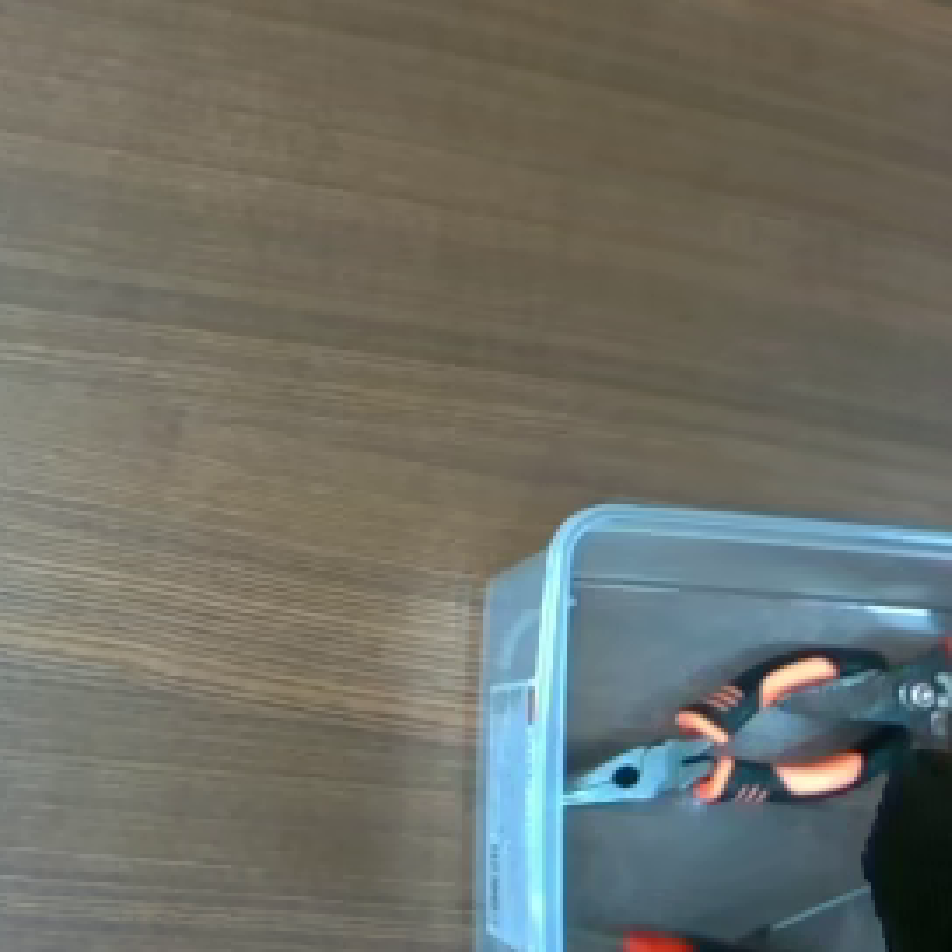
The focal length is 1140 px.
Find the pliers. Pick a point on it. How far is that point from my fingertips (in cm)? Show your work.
Where the fingertips would meet: pixel (338, 804), depth ~ 9.5 cm
Pliers: pixel (922, 698), depth ~ 43.5 cm
Forward = object depth - fingertip depth = 43.5 - 9.5 = 34.0 cm
Right of the fingertips ~ 22.2 cm
Down from the fingertips ~ 8.0 cm
Total distance = sqrt(forward**2 + right**2 + down**2) = sqrt(34.0**2 + 22.2**2 + 8.0**2) = 41.4 cm
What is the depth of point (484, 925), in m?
0.40
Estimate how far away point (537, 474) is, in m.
0.45
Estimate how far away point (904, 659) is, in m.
0.46
